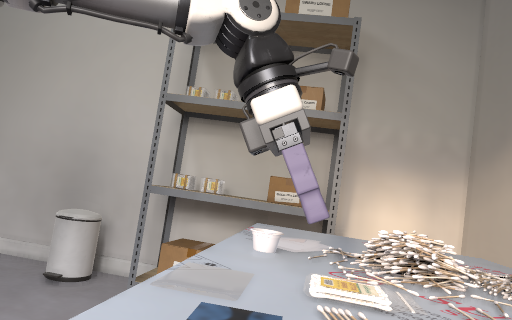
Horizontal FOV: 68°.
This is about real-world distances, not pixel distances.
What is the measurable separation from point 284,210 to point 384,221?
709mm

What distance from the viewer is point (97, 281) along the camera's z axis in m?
2.184

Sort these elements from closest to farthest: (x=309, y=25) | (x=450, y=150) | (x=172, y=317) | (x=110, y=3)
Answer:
(x=172, y=317)
(x=110, y=3)
(x=309, y=25)
(x=450, y=150)

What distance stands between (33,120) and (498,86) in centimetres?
284.6

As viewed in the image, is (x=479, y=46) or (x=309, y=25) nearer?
(x=309, y=25)

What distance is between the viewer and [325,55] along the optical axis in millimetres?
2369

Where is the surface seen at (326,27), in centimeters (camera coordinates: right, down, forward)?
(38.7, -72.7, 207.5)

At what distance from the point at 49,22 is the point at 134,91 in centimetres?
82.2

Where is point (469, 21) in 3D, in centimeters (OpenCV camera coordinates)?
(128.6, -83.4, 228.0)

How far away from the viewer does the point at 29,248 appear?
8.101ft

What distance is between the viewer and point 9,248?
8.159 ft

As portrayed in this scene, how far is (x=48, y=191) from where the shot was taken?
8.230ft

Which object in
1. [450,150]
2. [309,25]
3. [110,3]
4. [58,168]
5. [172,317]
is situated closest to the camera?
[172,317]

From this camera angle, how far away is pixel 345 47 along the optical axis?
2301mm

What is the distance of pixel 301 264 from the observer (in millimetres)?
533

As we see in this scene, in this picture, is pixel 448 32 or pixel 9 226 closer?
pixel 448 32

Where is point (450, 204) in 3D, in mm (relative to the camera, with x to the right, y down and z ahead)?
(1124, 257, 2187)

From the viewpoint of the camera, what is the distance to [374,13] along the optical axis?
235.7cm

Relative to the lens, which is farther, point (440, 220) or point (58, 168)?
point (58, 168)

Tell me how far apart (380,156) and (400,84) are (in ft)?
1.498

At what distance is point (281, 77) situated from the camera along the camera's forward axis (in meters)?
0.395

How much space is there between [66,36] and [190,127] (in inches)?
43.67

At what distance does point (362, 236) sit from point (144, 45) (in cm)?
185.9
